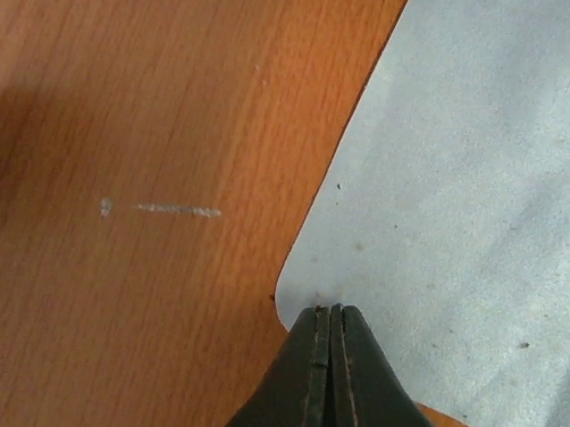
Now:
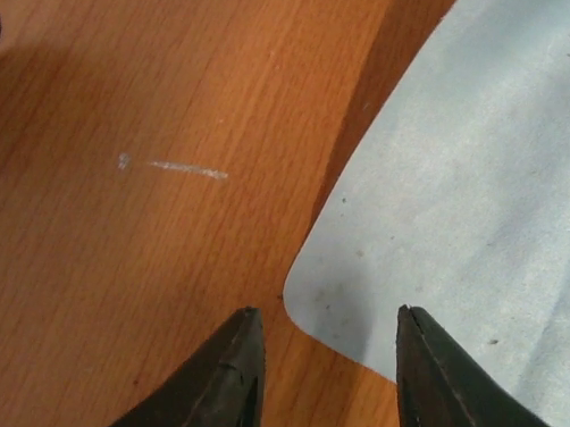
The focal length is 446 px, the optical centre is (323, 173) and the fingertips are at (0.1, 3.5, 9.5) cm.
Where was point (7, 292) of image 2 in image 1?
out of view
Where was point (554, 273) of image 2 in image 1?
out of view
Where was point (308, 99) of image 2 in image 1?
[302, 115]
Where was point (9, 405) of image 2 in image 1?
out of view
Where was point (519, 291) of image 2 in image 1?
[552, 283]
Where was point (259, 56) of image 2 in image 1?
[243, 72]
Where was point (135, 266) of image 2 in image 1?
[129, 325]
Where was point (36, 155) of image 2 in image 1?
[14, 209]
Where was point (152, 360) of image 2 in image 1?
out of view
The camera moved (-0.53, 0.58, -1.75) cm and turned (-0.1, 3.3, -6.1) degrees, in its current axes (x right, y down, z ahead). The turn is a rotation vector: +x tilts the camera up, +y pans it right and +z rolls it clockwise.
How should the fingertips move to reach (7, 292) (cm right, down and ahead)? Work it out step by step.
Same point in image 1: out of view, so can't triangulate
Estimated depth ≈ 12.6 cm
Right of the camera ≈ -9.1 cm
Down from the camera ≈ 3.4 cm
From the fingertips = (right, down, depth) - fingertips = (-9.1, 3.4, 12.6) - (0.1, 3.5, 9.5) = (-9.2, -0.1, 3.1) cm
Between the fingers? no
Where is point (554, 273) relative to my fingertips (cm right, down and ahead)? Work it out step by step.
Same point in image 1: out of view, so can't triangulate
Estimated depth ≈ 10.9 cm
Right of the camera = (x - centre x) * depth / focal length = (554 - 323) * 10.9 / 446 = 5.6 cm
Down from the camera = (y - centre y) * depth / focal length = (273 - 173) * 10.9 / 446 = 2.4 cm
From the fingertips = (right, down, depth) - fingertips = (5.6, 2.4, 10.9) - (0.1, 3.5, 9.5) = (5.5, -1.1, 1.4) cm
Between the fingers? no
